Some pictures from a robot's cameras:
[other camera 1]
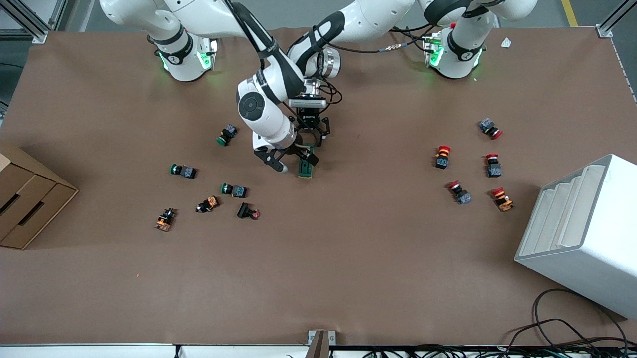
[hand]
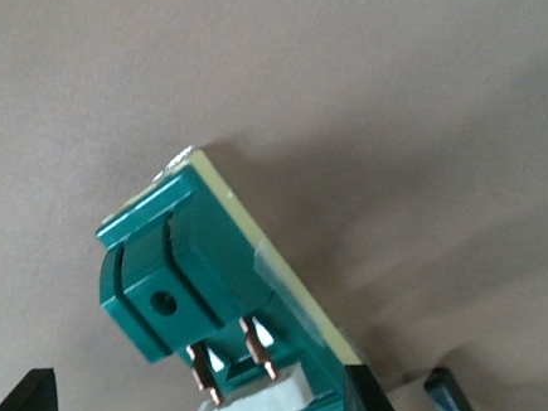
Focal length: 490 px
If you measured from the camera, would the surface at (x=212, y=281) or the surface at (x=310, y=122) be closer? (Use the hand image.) the surface at (x=212, y=281)
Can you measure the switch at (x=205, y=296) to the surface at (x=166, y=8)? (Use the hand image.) around 9.7 centimeters
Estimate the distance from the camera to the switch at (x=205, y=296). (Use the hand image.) around 14.5 centimeters
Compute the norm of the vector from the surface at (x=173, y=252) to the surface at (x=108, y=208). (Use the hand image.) around 6.3 centimeters
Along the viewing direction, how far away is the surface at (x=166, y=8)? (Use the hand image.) around 16.2 centimeters
